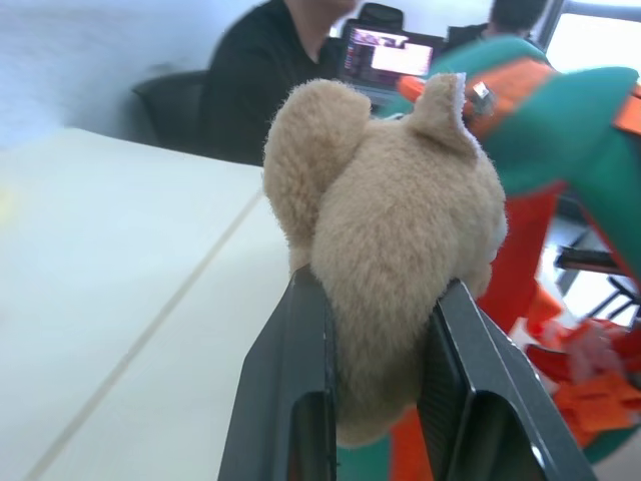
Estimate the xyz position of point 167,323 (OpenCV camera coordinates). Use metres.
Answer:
(-0.141, 0.075, 0.364)

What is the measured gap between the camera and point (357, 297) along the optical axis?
72 millimetres

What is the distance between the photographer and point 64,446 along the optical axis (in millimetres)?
259

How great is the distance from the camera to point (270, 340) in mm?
67

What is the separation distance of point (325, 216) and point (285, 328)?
0.030m

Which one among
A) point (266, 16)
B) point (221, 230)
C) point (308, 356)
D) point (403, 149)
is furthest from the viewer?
point (266, 16)

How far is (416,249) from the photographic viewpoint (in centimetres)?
7.3

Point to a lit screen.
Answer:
[391, 55]

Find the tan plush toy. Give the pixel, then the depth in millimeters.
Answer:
(401, 229), 75 millimeters

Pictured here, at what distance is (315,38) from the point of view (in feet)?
2.799

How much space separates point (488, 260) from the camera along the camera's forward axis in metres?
0.091

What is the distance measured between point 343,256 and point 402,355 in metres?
0.022

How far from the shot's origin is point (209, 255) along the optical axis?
0.460m

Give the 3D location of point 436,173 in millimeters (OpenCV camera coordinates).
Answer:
(24, -14, 82)

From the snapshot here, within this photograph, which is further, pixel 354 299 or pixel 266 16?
pixel 266 16

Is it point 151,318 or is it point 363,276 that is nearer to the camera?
point 363,276

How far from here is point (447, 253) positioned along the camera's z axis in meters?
0.076

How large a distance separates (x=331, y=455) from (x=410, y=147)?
0.061m
